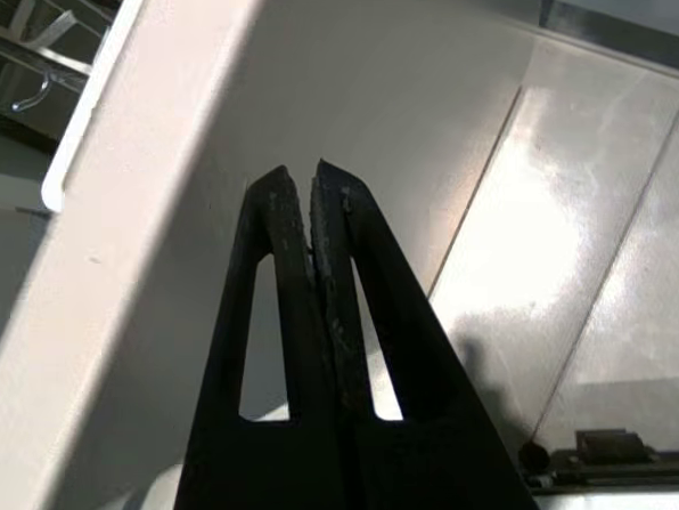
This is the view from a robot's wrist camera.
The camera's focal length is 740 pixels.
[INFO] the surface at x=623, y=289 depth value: 33.7 inches
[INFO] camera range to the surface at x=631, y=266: 33.6 inches
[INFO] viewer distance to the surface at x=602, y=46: 34.0 inches
